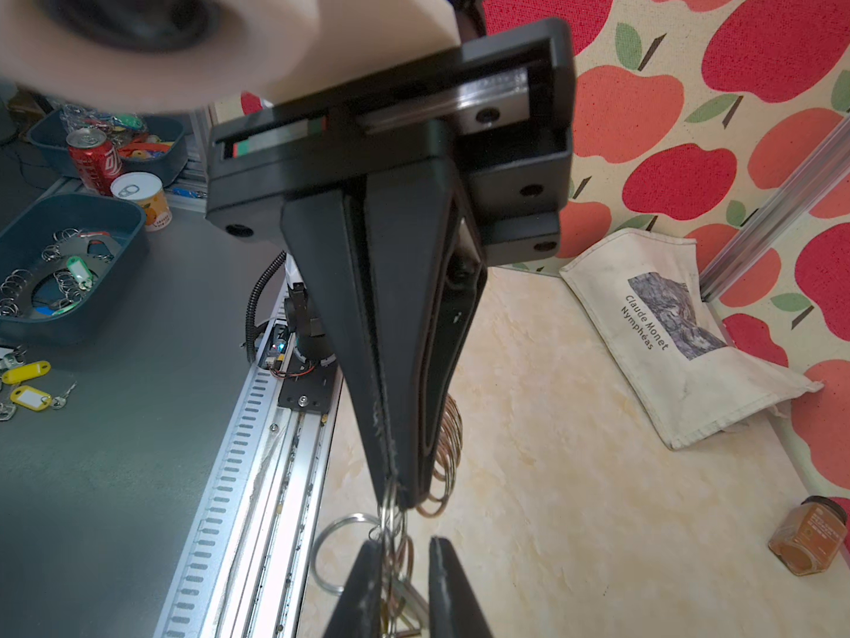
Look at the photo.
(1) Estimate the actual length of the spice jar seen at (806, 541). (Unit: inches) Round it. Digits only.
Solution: 4
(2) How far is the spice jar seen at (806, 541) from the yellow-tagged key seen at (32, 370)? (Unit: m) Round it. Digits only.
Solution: 1.00
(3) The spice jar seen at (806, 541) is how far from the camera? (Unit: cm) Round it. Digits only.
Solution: 49
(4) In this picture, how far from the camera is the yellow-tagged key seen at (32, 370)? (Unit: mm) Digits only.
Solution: 509
